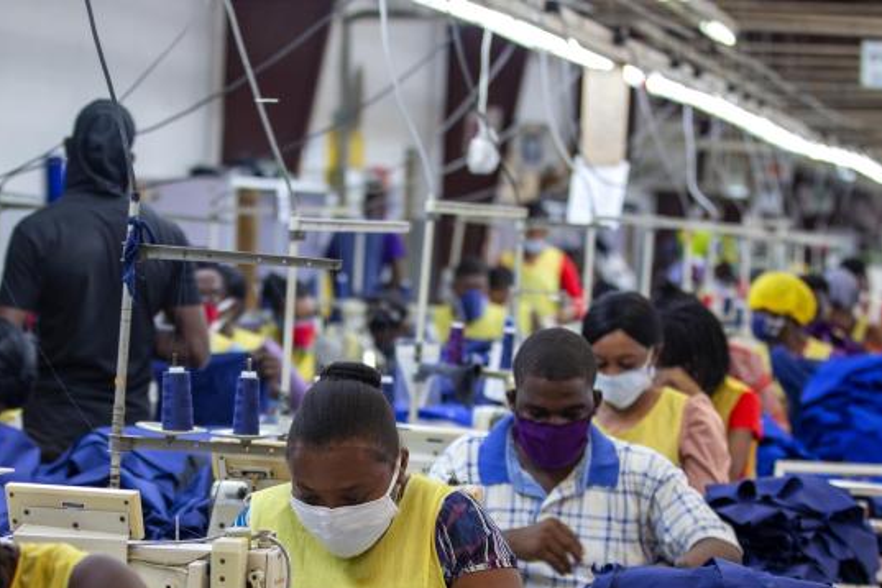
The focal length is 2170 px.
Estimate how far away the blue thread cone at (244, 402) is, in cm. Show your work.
Edge pixels: (250, 369), (245, 436)
Physical span: about 14.2 cm
Span in the image = sqrt((250 - 245)^2 + (436 - 369)^2) = 67 px
Depth = focal length * physical span / span in the image = 2170 * 14.2 / 67 = 459.9 cm
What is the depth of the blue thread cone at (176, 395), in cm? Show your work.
Edge pixels: (175, 365), (176, 432)
Physical span: about 14.5 cm
Span in the image = sqrt((176 - 175)^2 + (432 - 365)^2) = 67 px
Depth = focal length * physical span / span in the image = 2170 * 14.5 / 67 = 469.6 cm
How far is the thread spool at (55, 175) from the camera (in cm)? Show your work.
Edge pixels: (54, 154), (54, 201)
Physical span: about 20.1 cm
Span in the image = 201 - 154 = 47 px
Depth = focal length * physical span / span in the image = 2170 * 20.1 / 47 = 928.0 cm
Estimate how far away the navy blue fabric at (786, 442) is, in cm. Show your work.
Edge pixels: (766, 415), (766, 476)
Physical span: about 20.3 cm
Span in the image = 476 - 415 = 61 px
Depth = focal length * physical span / span in the image = 2170 * 20.3 / 61 = 722.1 cm
